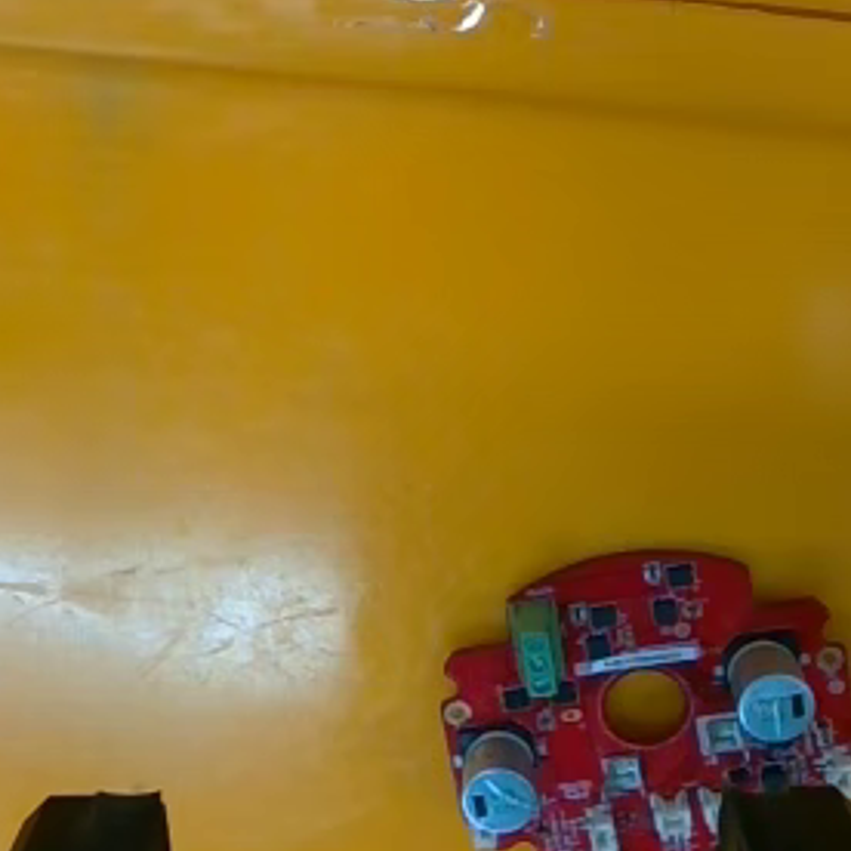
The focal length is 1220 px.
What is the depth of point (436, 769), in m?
0.289
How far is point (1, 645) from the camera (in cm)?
28.0
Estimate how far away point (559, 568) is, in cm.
26.8
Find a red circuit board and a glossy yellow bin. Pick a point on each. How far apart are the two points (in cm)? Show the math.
Red circuit board: at (605, 818), depth ≈ 27.4 cm
Glossy yellow bin: at (272, 10), depth ≈ 16.4 cm
Gap across the image ≈ 17.1 cm
Depth gap = 27.4 - 16.4 = 11.0 cm
Straight-line distance = sqrt(gap across the image^2 + depth gap^2) = sqrt(17.1^2 + 11.0^2) = 20.3 cm
